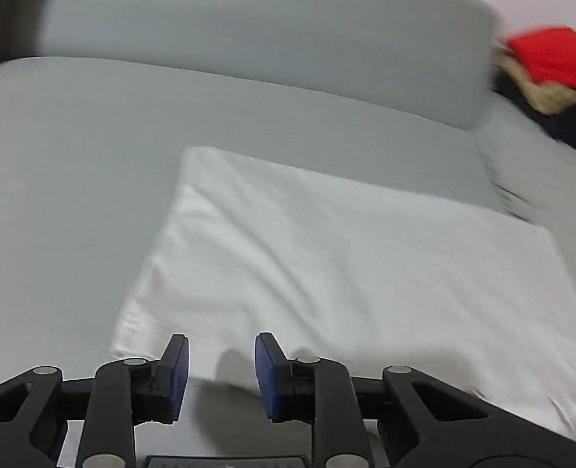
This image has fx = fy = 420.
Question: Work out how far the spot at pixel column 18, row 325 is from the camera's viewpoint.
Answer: about 21.9 cm

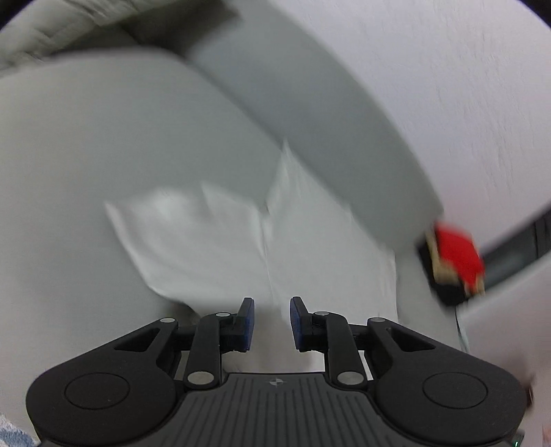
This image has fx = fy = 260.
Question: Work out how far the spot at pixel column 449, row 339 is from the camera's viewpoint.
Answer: about 52.7 cm

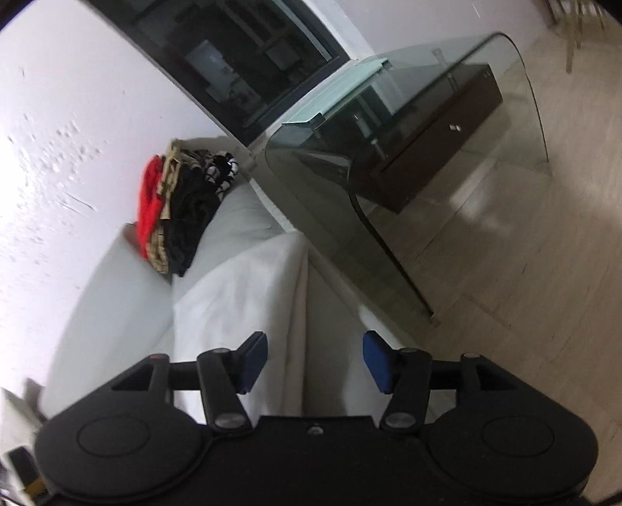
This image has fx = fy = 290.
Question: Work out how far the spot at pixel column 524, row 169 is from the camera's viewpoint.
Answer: about 62.4 cm

